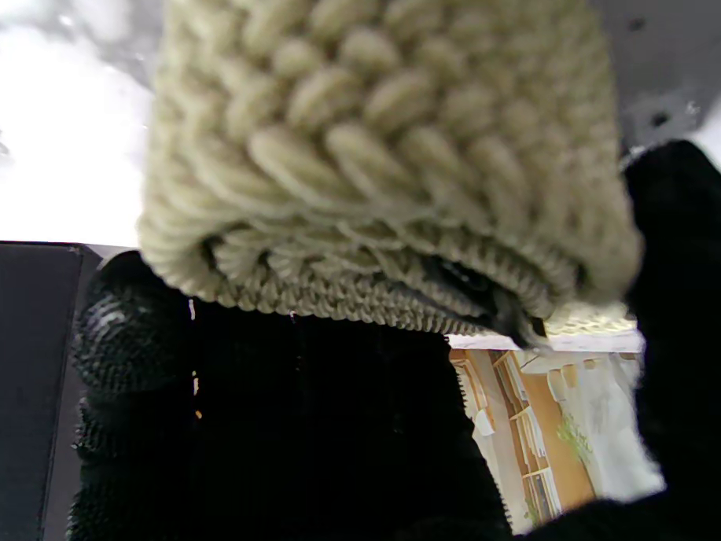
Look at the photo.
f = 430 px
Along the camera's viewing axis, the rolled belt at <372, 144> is 1.7 inches out.
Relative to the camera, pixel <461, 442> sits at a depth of 4.3 inches.
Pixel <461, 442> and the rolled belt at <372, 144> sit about 3.6 inches from each other.
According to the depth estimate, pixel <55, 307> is 5.5 inches from the camera.
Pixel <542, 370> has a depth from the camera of 41.8 inches.
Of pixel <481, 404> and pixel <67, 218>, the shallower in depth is pixel <67, 218>.
